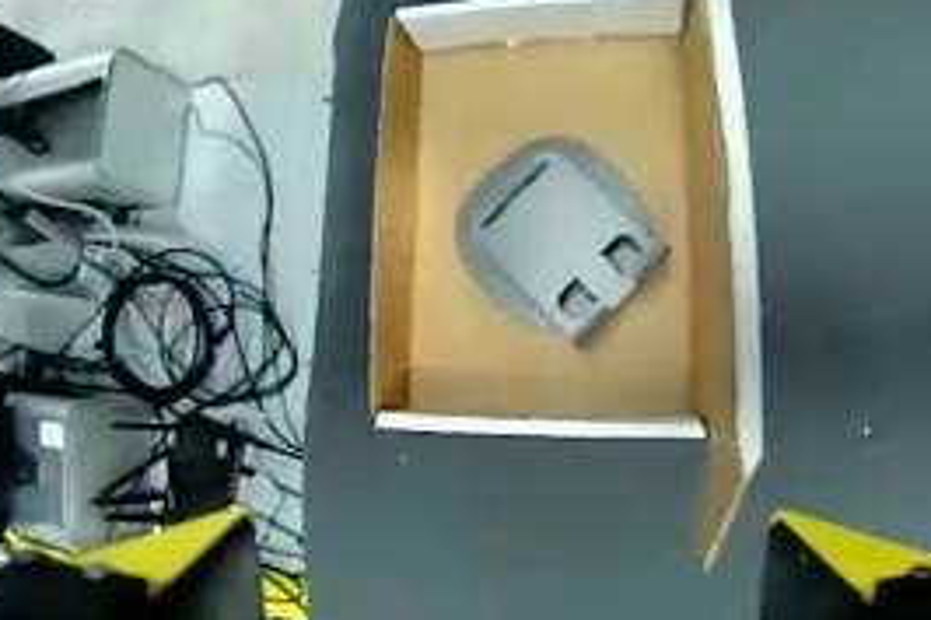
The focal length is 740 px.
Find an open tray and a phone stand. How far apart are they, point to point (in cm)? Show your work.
Open tray: at (386, 222), depth ≈ 34.4 cm
Phone stand: at (565, 243), depth ≈ 33.2 cm
Difference in the image plane ≈ 8.4 cm
Depth difference = 34.4 - 33.2 = 1.2 cm
Total distance = sqrt(difference in the image plane^2 + depth difference^2) = sqrt(8.4^2 + 1.2^2) = 8.5 cm
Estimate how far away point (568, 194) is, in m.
0.336
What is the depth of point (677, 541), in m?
0.318
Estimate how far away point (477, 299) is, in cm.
35.6
